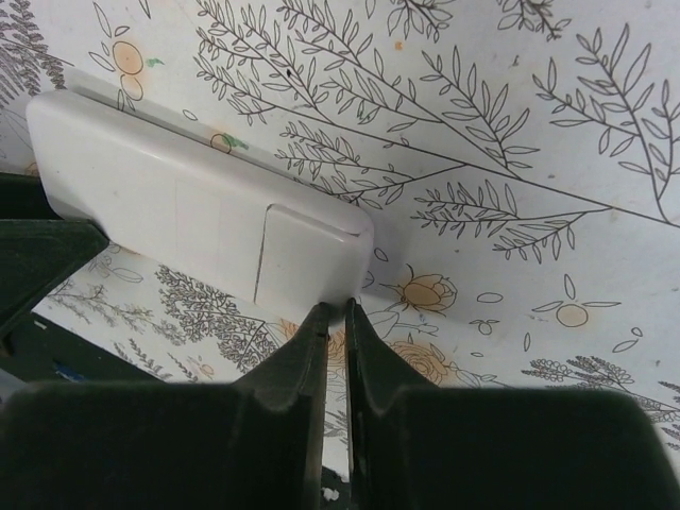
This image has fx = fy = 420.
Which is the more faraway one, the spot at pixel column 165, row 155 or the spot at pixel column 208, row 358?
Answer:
My answer is the spot at pixel column 208, row 358.
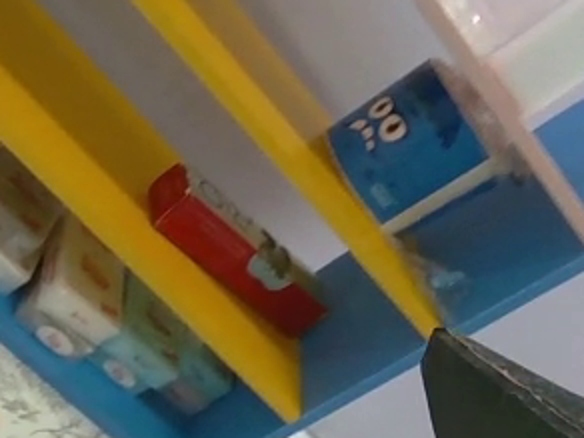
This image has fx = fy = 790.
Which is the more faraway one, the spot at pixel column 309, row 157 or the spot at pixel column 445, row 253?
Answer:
My answer is the spot at pixel column 445, row 253.
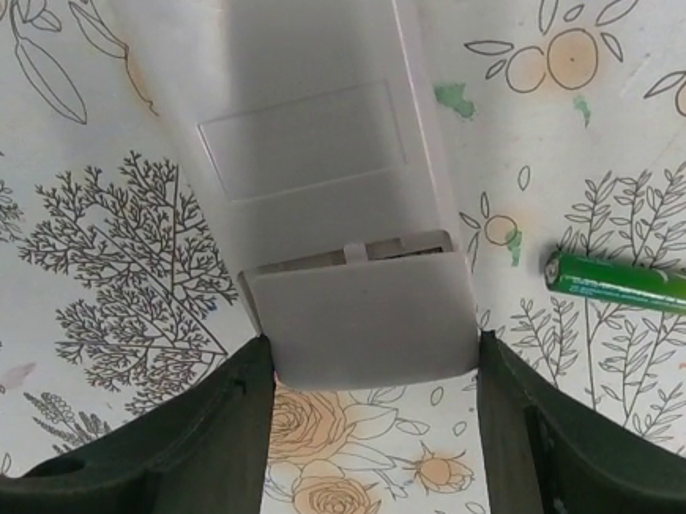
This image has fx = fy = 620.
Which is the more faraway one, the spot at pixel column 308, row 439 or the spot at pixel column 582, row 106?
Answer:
My answer is the spot at pixel column 308, row 439.
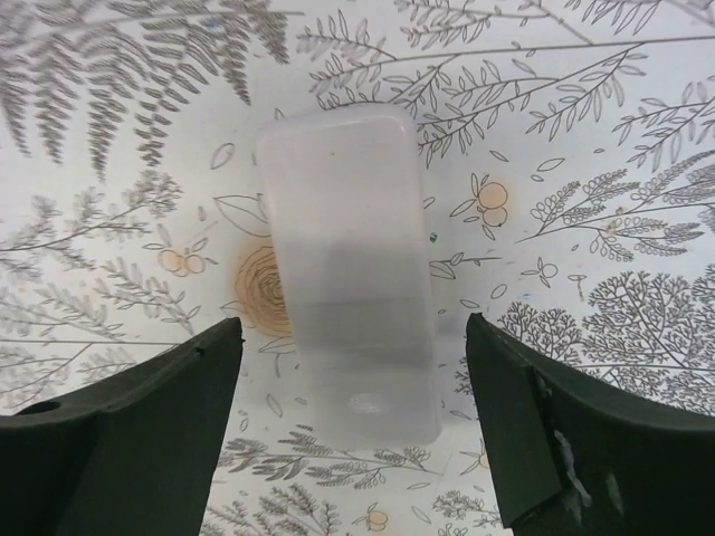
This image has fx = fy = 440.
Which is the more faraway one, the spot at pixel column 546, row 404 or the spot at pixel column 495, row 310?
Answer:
My answer is the spot at pixel column 495, row 310.
